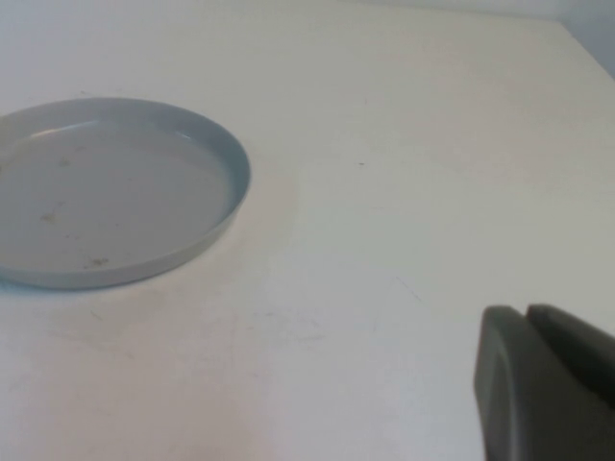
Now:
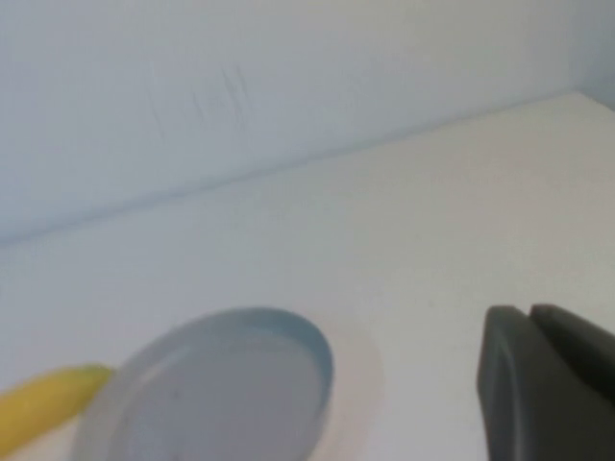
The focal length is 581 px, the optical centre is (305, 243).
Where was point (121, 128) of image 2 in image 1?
out of view
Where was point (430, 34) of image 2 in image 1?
out of view
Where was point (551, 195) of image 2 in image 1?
[501, 111]
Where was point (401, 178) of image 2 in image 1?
[360, 49]
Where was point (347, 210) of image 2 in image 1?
[297, 64]
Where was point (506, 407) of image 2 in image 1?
on the gripper
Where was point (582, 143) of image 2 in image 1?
[543, 72]
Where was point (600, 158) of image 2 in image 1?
[555, 91]
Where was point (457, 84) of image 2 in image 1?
out of view
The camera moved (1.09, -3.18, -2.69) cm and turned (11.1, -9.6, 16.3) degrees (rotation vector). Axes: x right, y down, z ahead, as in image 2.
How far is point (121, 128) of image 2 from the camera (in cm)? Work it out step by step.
In image 1: out of view, so can't triangulate
Depth by eye ≈ 65.0 cm
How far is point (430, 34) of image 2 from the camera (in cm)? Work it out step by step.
In image 1: out of view, so can't triangulate
Depth by eye ≈ 66.8 cm
